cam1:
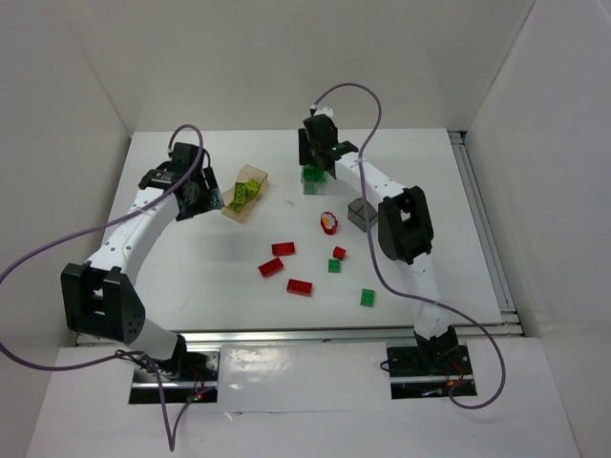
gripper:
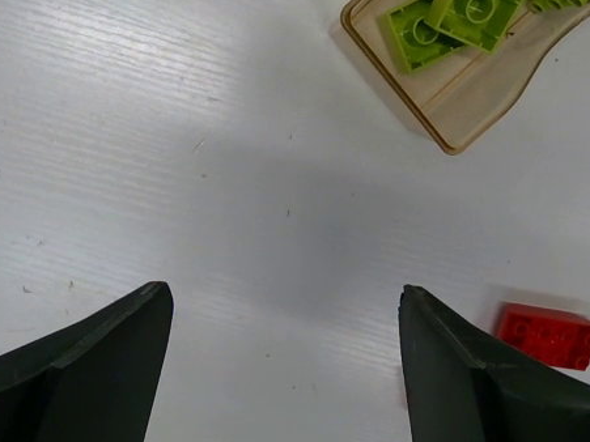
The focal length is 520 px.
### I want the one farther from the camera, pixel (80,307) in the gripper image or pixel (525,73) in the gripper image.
Pixel (80,307) in the gripper image

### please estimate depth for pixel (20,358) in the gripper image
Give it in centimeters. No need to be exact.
9 cm

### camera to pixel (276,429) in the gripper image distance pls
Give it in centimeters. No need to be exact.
33 cm

